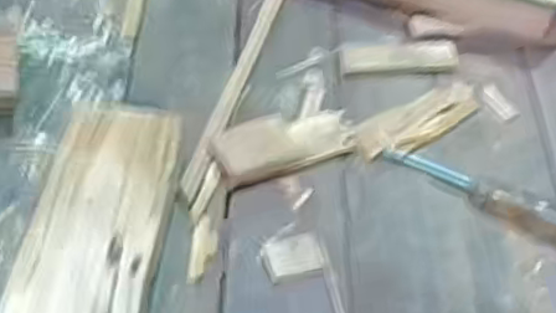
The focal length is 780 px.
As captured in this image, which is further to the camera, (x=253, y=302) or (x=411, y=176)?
(x=411, y=176)

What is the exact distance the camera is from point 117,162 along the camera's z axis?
2.096 feet

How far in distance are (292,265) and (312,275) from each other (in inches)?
0.74

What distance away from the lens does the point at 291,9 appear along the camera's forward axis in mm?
873

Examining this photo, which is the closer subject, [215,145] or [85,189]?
[85,189]

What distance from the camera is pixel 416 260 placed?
67.5 cm

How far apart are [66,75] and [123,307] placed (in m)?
0.309

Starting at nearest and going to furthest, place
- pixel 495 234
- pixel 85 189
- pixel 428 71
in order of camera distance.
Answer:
pixel 85 189 < pixel 495 234 < pixel 428 71

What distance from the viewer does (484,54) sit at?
2.861ft

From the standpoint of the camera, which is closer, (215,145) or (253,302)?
(253,302)

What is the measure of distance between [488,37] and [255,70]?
0.876 feet

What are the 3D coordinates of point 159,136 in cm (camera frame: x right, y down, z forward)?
(-10.2, -1.8, 66.4)

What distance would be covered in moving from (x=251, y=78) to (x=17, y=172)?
0.248m

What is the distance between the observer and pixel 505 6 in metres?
0.848

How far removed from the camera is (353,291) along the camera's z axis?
652mm

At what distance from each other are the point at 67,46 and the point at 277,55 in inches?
8.60

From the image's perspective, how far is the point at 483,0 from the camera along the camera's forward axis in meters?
0.856

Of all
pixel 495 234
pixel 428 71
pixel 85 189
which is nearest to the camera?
pixel 85 189

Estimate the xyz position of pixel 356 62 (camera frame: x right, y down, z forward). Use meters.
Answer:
(0.083, -0.098, 0.824)

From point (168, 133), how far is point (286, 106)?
151 mm

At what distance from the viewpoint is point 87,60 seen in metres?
0.793

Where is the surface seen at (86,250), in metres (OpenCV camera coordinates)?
(-0.146, 0.071, 0.584)

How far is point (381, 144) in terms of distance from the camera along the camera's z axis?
2.472 ft
